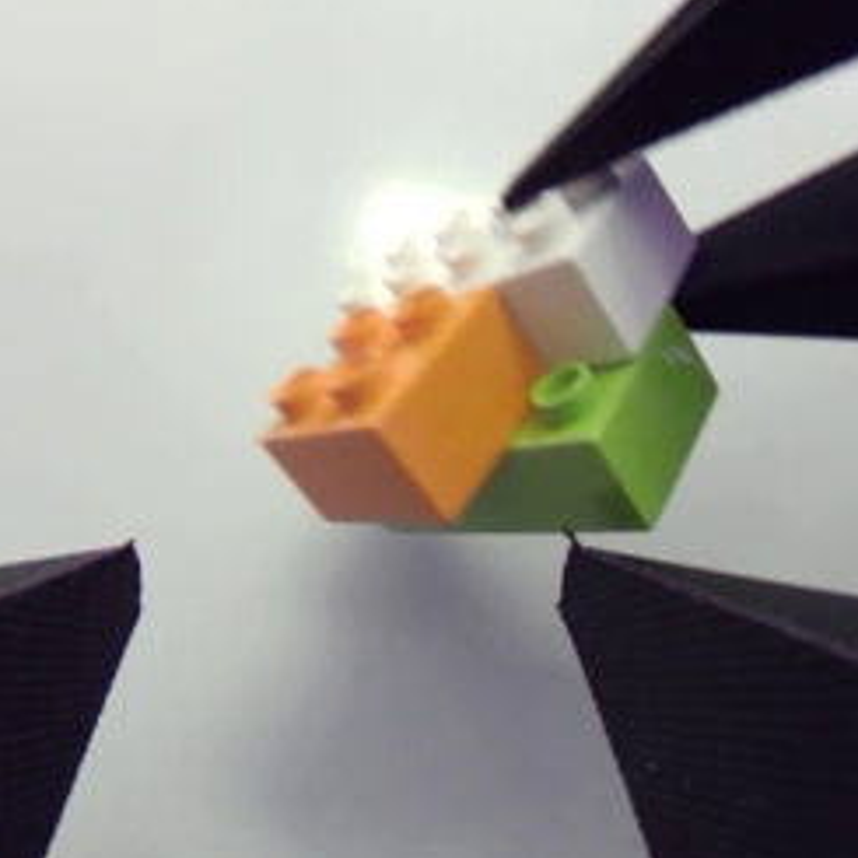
[request] Edge to edge, how wide is the orange brick at pixel 400,418 in inches?
[reply] Close to 1.6 inches.
[request] If I'm looking through this camera, how far away is the orange brick at pixel 400,418 in inches?
[reply] Looks like 4.0 inches.
